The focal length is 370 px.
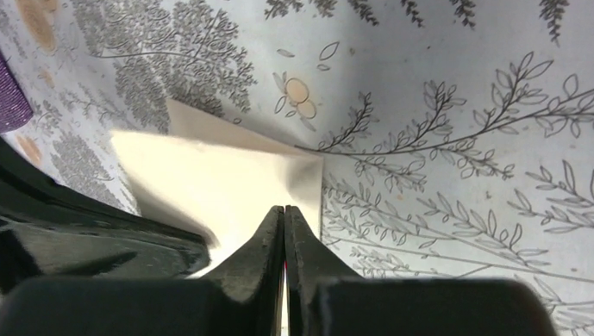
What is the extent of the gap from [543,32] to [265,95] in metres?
0.09

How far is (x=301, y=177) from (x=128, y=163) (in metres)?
0.09

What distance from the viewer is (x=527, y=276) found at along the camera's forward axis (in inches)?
4.73

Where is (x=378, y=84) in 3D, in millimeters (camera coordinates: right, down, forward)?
(25, -26, 116)

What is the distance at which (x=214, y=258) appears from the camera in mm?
195

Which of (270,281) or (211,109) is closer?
(270,281)

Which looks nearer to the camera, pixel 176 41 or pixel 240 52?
pixel 240 52

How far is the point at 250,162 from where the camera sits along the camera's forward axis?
0.16 m

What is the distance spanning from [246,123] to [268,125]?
14 millimetres

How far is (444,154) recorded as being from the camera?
11.5 cm

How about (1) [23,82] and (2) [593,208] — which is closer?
(2) [593,208]

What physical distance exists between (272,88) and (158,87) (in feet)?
0.26

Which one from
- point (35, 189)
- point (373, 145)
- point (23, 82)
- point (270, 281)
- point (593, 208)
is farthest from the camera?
point (23, 82)

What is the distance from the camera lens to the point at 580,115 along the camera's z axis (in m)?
0.09

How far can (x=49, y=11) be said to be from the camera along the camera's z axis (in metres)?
0.22

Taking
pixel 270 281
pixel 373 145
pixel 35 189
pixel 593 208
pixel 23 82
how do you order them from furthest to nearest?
1. pixel 23 82
2. pixel 35 189
3. pixel 373 145
4. pixel 593 208
5. pixel 270 281

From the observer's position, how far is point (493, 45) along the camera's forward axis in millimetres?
91

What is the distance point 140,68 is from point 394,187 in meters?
0.14

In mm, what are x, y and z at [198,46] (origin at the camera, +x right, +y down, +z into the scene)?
(-42, -51, 156)

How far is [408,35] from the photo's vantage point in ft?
0.34

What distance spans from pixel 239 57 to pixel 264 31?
0.061 feet

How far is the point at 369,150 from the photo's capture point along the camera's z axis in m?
0.13

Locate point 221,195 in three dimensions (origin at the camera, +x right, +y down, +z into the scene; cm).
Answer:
(-3.6, 1.3, 17.7)
